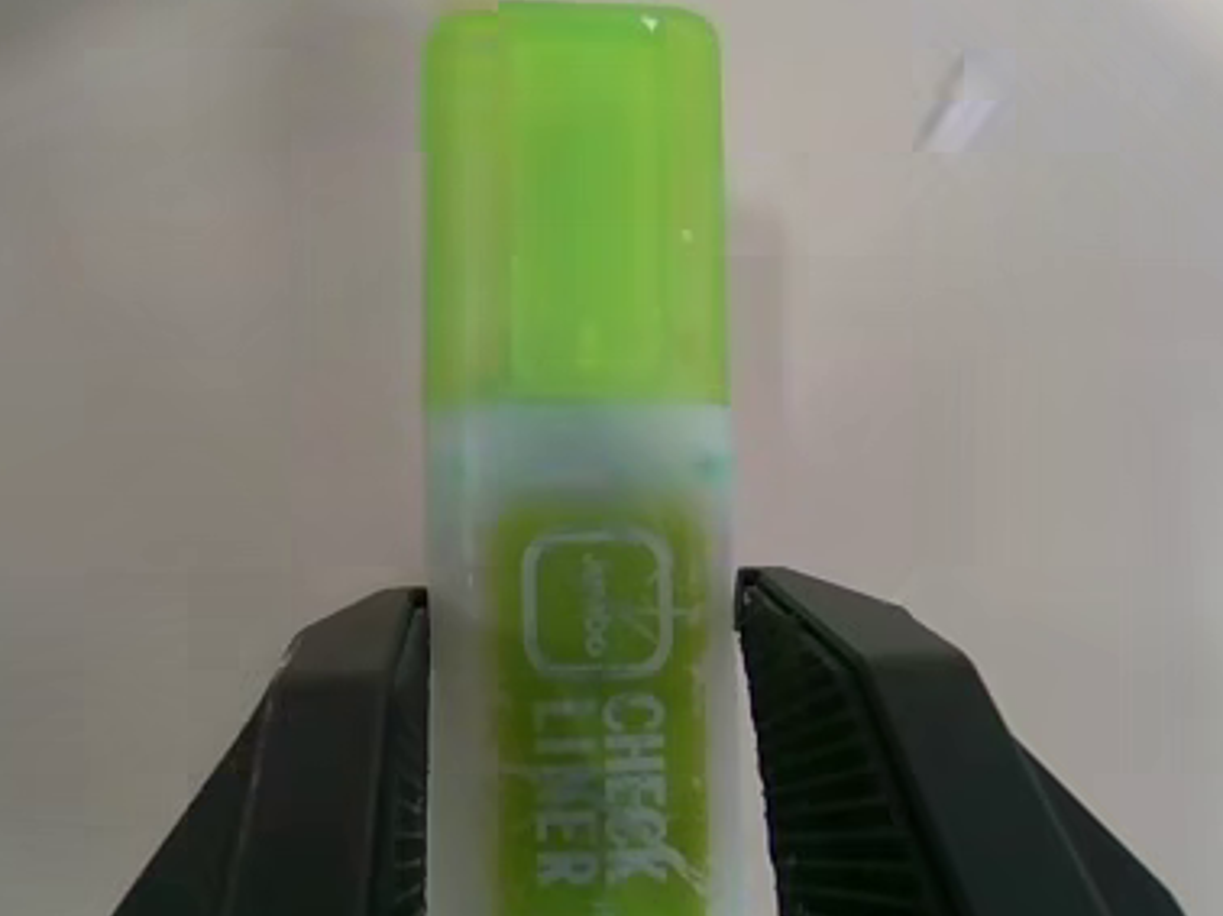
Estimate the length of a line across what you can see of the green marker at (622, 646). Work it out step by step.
Actual span ≈ 2.1 cm
Opposite edges: (436, 652), (730, 644)
Span in the image = √((730 − 436)² + (652 − 644)²) = 294 px
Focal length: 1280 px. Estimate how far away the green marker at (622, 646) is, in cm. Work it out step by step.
Distance = focal length × actual span ÷ span in the image = 1280 × 2.1 ÷ 294 = 9.1 cm
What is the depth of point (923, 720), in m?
0.07
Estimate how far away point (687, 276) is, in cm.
9.4
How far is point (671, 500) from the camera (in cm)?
9.2
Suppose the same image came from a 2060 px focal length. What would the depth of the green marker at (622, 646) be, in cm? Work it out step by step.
Distance = focal length × actual span ÷ span in the image = 2060 × 2.1 ÷ 294 = 14.7 cm
